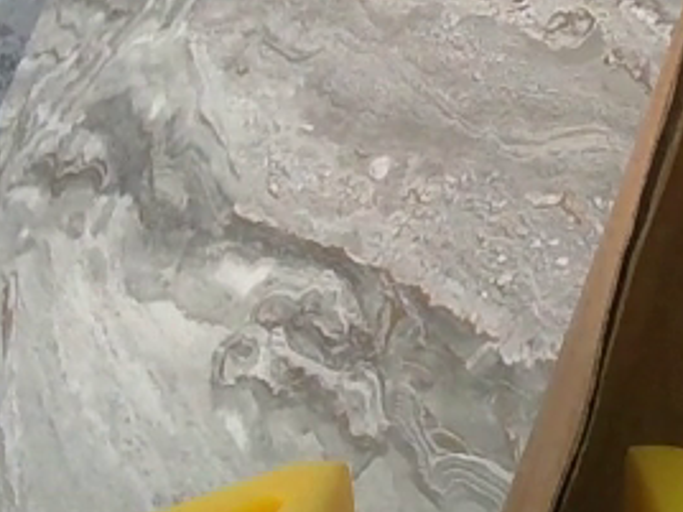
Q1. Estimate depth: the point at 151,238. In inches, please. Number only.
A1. 19.3

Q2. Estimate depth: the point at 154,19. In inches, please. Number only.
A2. 22.0

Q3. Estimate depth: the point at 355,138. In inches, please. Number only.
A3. 16.1

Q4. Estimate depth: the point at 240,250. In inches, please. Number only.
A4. 17.3

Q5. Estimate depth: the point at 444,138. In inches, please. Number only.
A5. 14.6

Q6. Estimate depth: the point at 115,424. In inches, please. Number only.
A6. 18.3

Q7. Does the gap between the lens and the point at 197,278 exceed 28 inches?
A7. no

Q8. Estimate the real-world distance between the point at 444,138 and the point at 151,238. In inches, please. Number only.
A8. 7.0

